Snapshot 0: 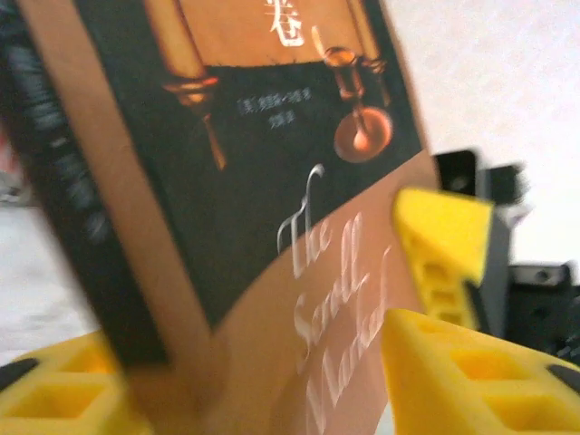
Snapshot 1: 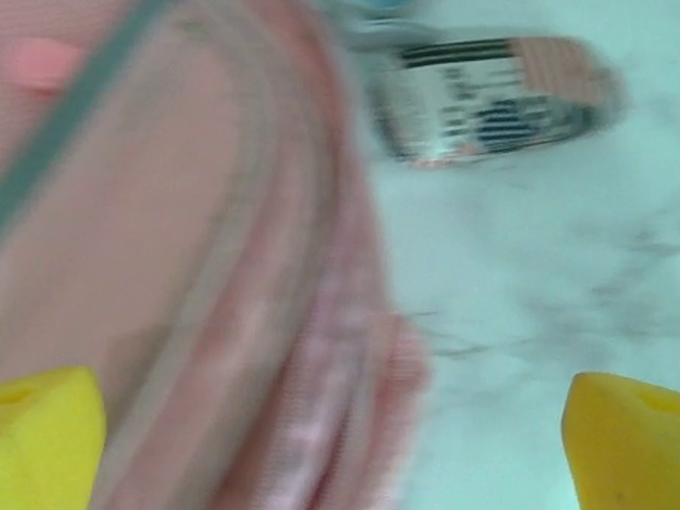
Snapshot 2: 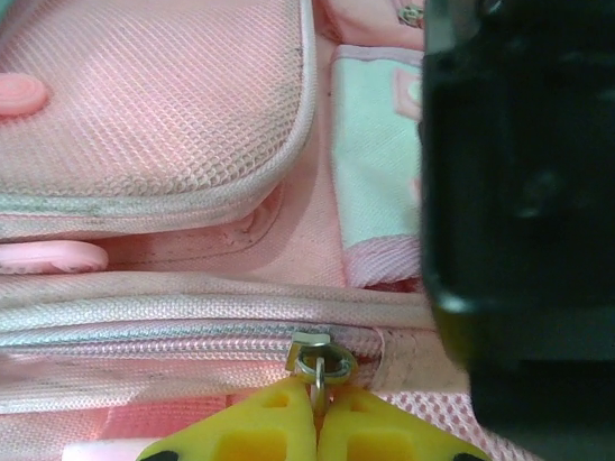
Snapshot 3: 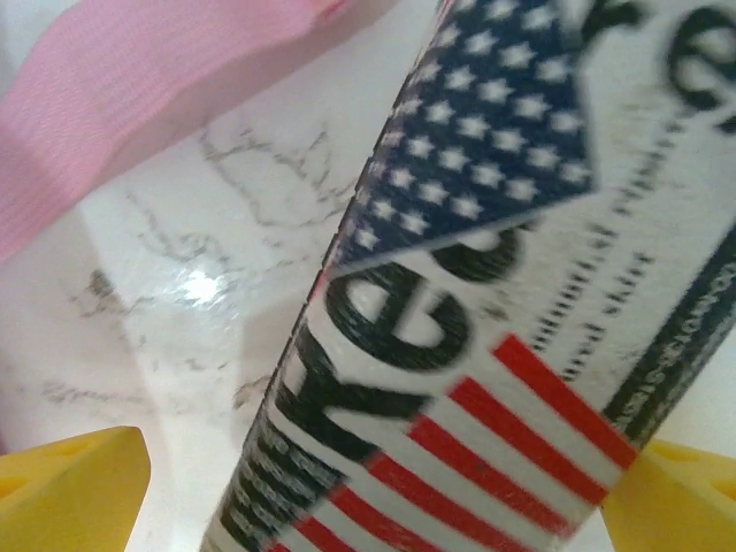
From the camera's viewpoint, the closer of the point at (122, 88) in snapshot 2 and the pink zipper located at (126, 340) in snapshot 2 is the pink zipper located at (126, 340) in snapshot 2.
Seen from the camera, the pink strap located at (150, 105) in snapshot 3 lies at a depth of 0.103 m.
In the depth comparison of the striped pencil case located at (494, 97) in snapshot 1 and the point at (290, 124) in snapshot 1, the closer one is the point at (290, 124) in snapshot 1.
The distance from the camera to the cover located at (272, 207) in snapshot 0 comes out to 0.076 m.
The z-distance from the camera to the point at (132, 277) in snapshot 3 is 0.112 m.
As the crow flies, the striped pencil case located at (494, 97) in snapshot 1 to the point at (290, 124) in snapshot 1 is 0.135 m.
